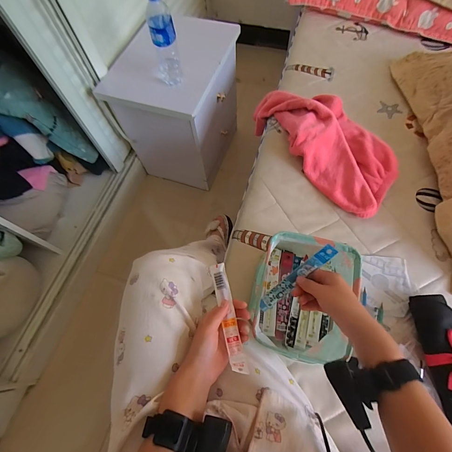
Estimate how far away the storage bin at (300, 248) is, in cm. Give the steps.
Endpoints: (304, 234), (304, 362)
Actual span ≈ 24.2 cm
Apparent span = 362 − 234 = 128 px
Focal length ≈ 270 px
Distance = focal length × actual span ÷ apparent span = 270 × 24.2 ÷ 128 = 51.0 cm
